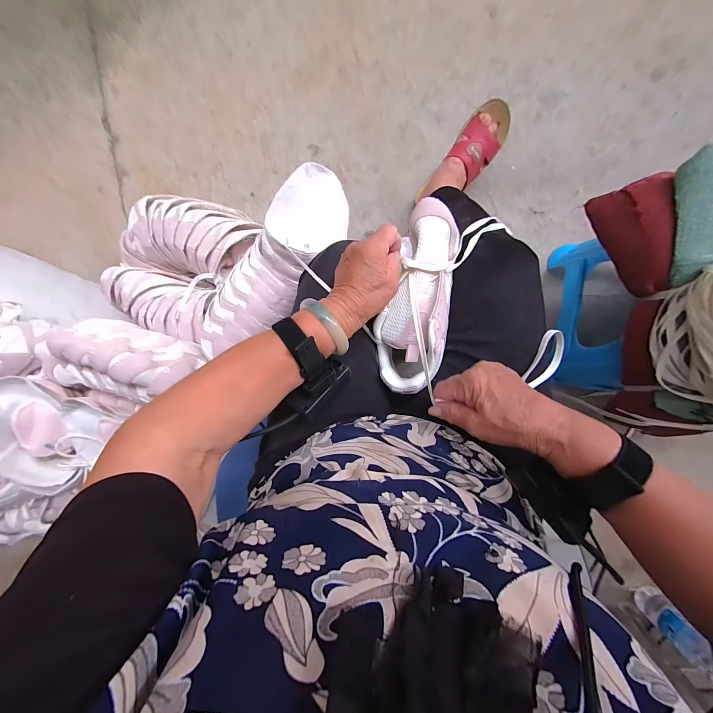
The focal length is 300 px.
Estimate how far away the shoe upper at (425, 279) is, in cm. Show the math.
Opposite edges: (429, 197), (401, 393)
Actual span ≈ 23.3 cm
Span in pixels = √((429 − 401)² + (393 − 197)²) = 198 px
Distance from the camera = focal length × actual span ÷ span in pixels = 300 × 23.3 ÷ 198 = 35.3 cm
